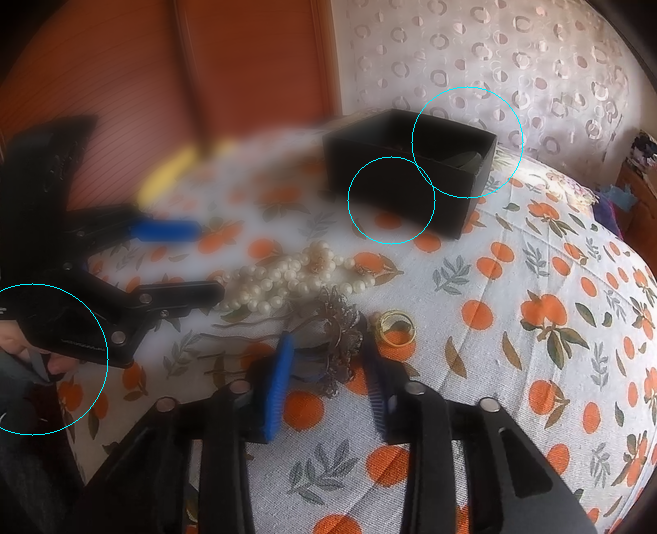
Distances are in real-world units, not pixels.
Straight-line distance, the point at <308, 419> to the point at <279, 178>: 24 centimeters.
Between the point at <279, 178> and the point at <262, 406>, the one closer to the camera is the point at <262, 406>.
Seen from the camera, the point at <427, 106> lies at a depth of 156 centimeters.
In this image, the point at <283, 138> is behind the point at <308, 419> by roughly 26 centimeters.
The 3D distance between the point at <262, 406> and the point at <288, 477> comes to 6 centimeters.
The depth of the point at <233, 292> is 16 centimeters.
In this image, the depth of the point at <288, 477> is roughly 9 centimeters.
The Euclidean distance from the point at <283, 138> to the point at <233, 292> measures 31 centimeters.
